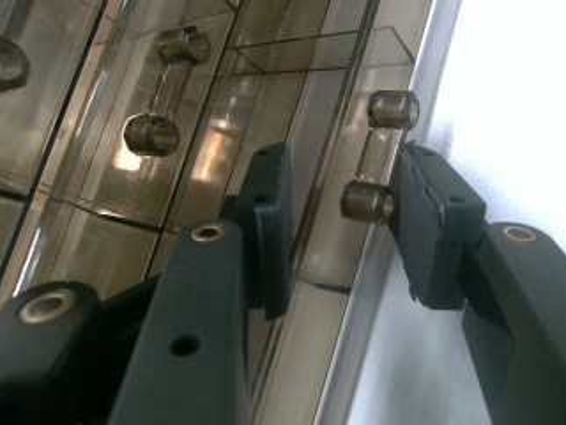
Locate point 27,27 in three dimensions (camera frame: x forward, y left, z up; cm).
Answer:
(8.1, 5.1, 3.7)

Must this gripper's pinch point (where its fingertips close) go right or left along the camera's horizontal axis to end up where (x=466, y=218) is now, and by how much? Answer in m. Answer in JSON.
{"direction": "right", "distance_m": 0.020}

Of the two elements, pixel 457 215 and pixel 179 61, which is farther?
pixel 179 61

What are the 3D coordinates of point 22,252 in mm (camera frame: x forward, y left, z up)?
(90, 58, -9)

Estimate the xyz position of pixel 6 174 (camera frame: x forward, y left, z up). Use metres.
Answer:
(0.085, 0.058, 0.008)

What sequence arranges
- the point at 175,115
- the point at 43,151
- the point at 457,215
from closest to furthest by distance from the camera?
the point at 457,215, the point at 43,151, the point at 175,115

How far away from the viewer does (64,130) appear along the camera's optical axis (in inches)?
3.58

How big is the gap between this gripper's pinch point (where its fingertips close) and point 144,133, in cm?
5.2

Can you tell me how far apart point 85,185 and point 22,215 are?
14 millimetres

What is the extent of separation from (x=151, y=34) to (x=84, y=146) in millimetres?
33

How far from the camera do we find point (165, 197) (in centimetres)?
10.4

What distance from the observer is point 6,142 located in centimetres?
8.4

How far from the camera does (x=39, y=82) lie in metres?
0.085

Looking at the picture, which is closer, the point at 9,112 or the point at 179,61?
the point at 9,112

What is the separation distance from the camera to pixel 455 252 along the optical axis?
72 millimetres

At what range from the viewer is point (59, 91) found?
0.088 m

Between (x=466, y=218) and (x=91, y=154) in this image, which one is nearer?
(x=466, y=218)

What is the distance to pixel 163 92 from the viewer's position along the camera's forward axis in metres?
0.104

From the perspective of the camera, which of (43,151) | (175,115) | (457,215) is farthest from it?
(175,115)

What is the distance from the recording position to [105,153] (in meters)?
0.099

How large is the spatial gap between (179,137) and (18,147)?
0.117 feet

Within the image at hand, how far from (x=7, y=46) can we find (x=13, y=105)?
13mm

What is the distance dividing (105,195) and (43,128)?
1.9 centimetres

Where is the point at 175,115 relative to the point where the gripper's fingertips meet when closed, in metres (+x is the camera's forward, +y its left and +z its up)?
(0.002, 0.044, 0.022)

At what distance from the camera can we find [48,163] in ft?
0.297
